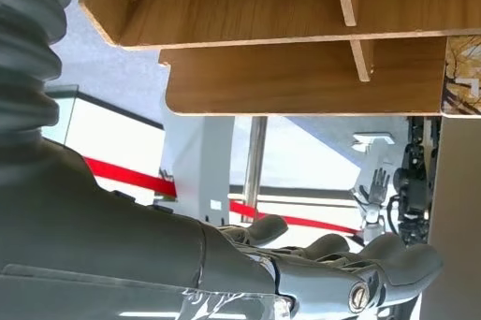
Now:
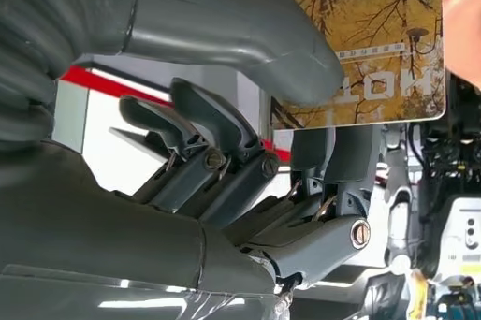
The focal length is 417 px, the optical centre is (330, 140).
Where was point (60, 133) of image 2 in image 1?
hidden
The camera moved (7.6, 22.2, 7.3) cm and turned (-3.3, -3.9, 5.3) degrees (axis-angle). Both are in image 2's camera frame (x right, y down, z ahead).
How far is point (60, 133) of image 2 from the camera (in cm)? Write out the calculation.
Same point in image 1: hidden, so can't triangulate
Estimated depth ≈ 363.5 cm
